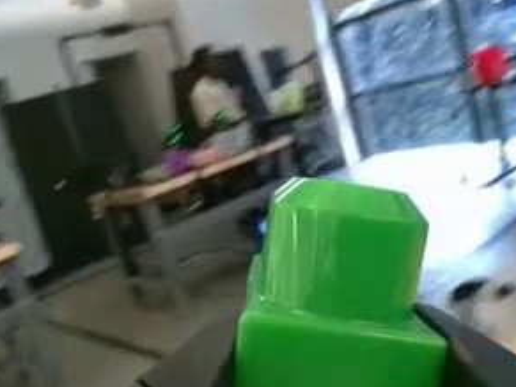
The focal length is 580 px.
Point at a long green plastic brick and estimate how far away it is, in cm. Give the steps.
Pixel: (339, 357)
Edge pixels: (246, 303), (439, 335)
Apparent size = sqrt((439 - 246)^2 + (335 - 303)^2) = 196 px
True size: about 3.0 cm
Depth = focal length * true size / apparent size = 580 * 3.0 / 196 = 8.9 cm
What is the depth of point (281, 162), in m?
4.324
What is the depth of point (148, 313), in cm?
395.6
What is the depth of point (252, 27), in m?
5.209
